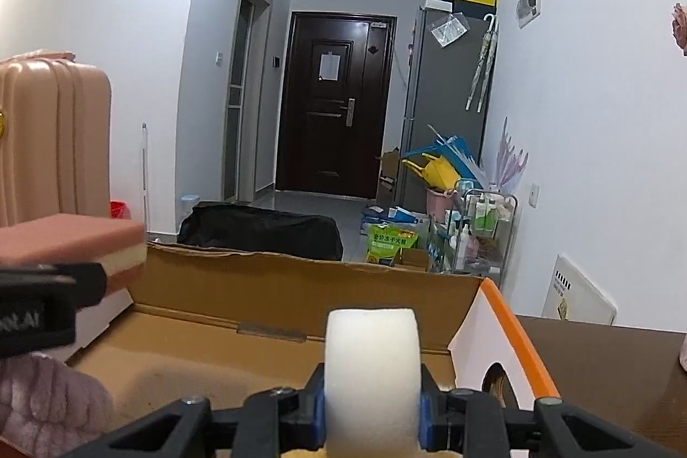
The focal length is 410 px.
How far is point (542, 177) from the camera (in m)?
1.492
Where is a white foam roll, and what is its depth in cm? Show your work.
Pixel: (372, 347)
Edges: (324, 387), (420, 387)
Span in the image = 420 - 324 = 96 px
Real span ≈ 2.7 cm
Distance from the camera = focal length × real span / span in the image = 410 × 2.7 / 96 = 11.5 cm
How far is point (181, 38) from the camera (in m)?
2.030
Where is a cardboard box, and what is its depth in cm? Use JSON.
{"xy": [220, 325], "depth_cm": 32.4}
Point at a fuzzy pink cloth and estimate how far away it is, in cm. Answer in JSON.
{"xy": [46, 407], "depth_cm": 13.1}
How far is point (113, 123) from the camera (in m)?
2.218
